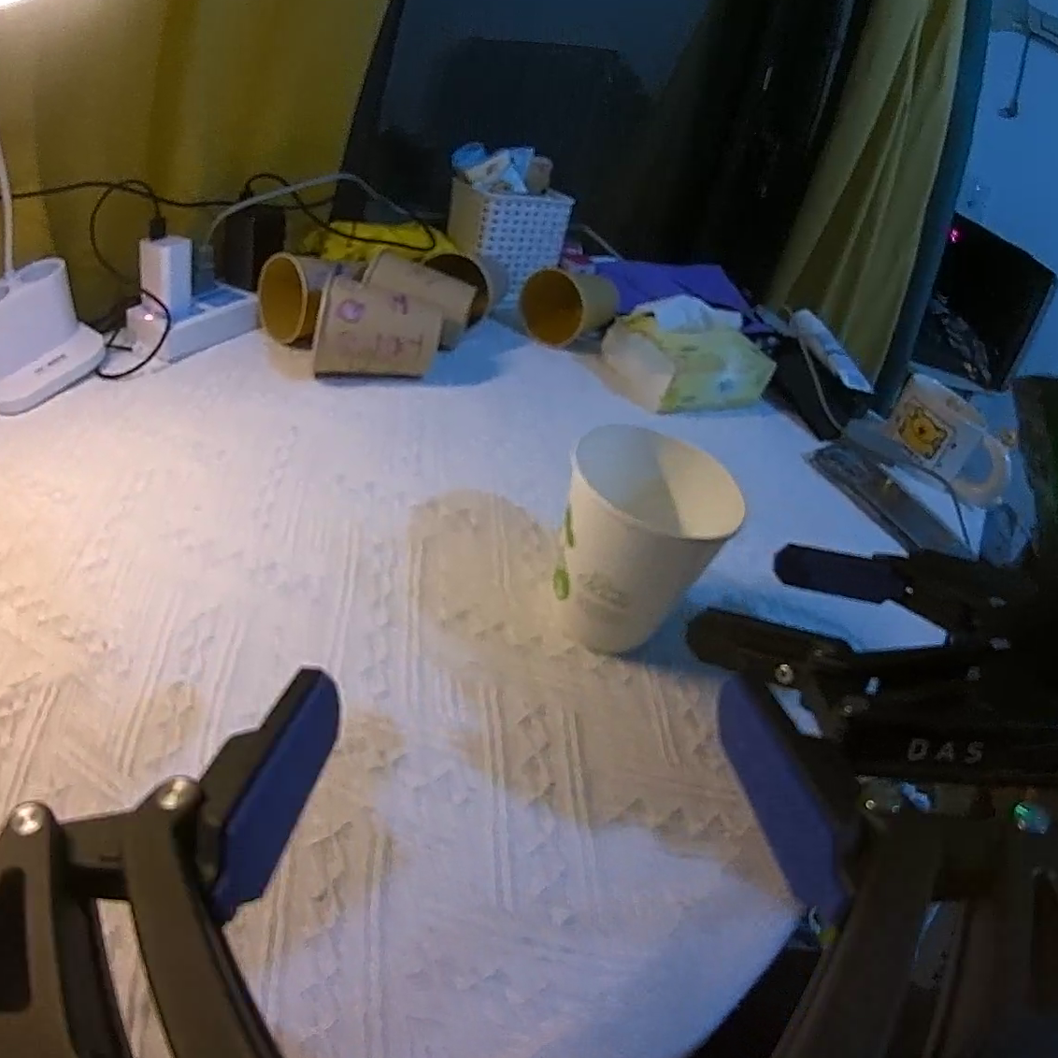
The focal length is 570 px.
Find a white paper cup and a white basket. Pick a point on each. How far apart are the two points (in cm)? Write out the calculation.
White paper cup: at (629, 556), depth ≈ 20.2 cm
White basket: at (509, 227), depth ≈ 48.7 cm
Offset in the image plane ≈ 30.0 cm
Depth offset = 48.7 - 20.2 = 28.5 cm
Straight-line distance = √(offset in the image plane² + depth offset²) = √(30.0² + 28.5²) = 41.4 cm
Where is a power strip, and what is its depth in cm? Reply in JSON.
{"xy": [224, 312], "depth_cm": 37.9}
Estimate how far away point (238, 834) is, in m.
0.068
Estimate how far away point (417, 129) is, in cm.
51.5
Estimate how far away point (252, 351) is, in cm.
38.7
